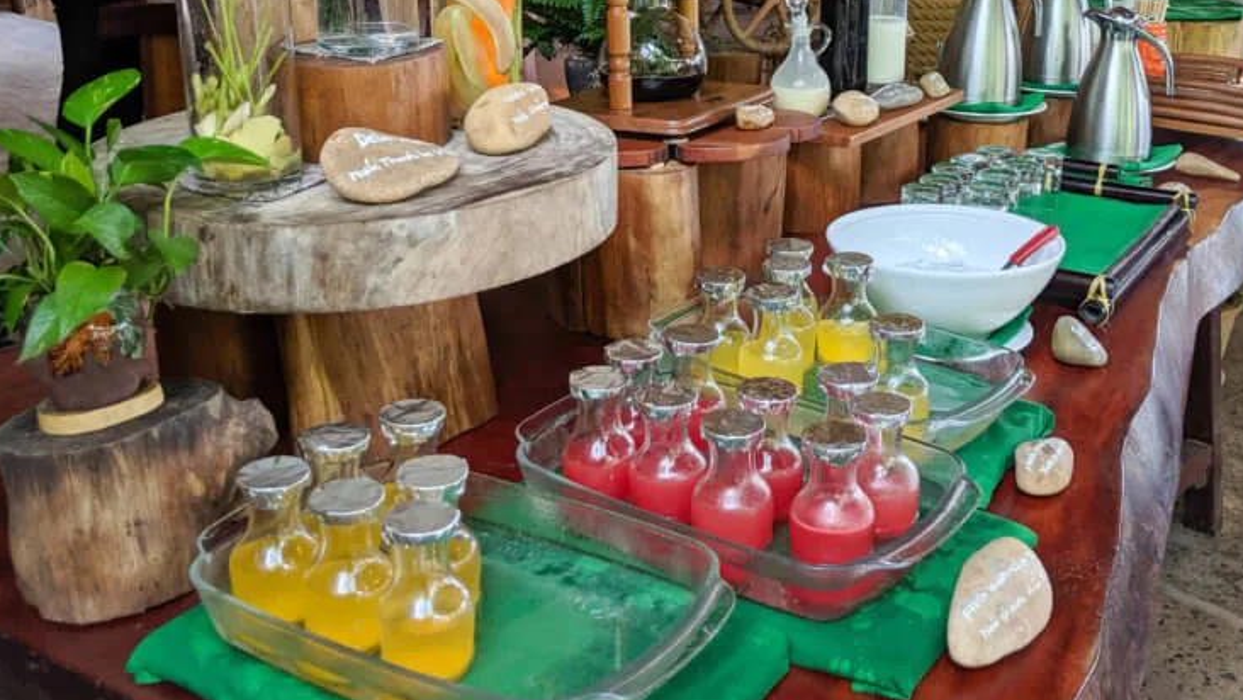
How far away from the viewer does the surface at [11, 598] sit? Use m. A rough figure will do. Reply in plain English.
The surface at [11, 598] sits 1.3 m from the camera.
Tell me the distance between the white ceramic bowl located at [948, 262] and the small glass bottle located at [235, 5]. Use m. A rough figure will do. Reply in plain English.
The white ceramic bowl located at [948, 262] and the small glass bottle located at [235, 5] sit about 0.8 m from each other.
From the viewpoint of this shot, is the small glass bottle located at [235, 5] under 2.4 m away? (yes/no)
yes
